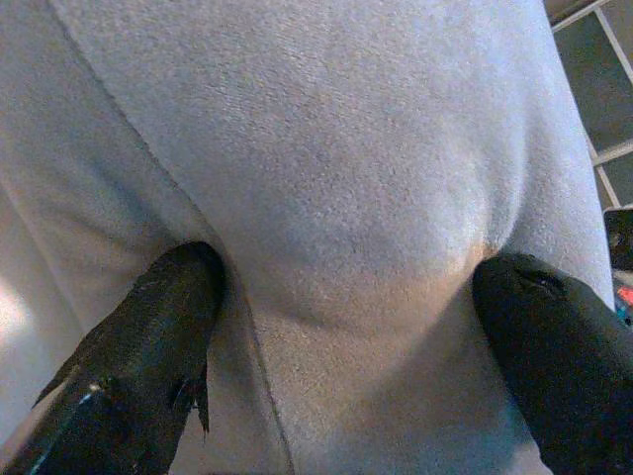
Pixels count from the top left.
Q: What's the straight distance from the point at (x=37, y=211) over to the point at (x=349, y=85), in inches? Number only.
A: 2.8
Q: Depth of the point at (x=573, y=262) from the viewer, in inches? Number only.
A: 3.7
Q: If you measured straight from the point at (x=573, y=262) to the point at (x=39, y=122) with a ruler, what would you get, in inches? Number only.
A: 4.5
Q: Let me know the depth of the point at (x=561, y=299). [inches] Number only.
A: 2.9
Q: What depth does the camera see the point at (x=109, y=227) at, in inches? Number only.
A: 3.4
Q: Less than 2 inches between the lens and the point at (x=37, y=211)? Write 1 for yes and 0 for no.
A: 0
